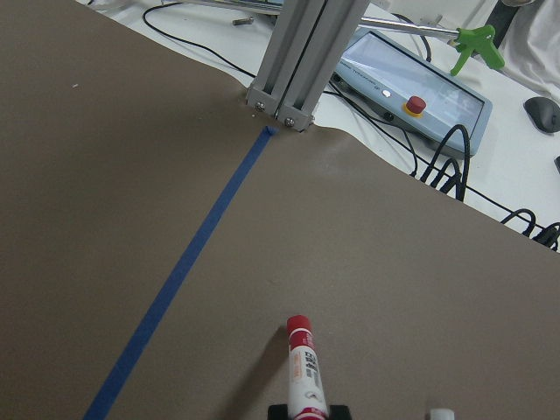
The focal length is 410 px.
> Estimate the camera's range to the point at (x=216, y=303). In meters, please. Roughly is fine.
0.28 m or so.
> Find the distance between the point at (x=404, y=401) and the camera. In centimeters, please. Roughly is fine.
About 28 cm from the camera.
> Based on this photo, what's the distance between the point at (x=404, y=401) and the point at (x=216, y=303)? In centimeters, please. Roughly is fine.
About 15 cm, straight-line.
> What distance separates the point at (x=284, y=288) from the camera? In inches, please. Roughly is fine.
About 12 in.
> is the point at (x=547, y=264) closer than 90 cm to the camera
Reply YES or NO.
YES
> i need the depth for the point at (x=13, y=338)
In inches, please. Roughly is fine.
I'd say 9 in.
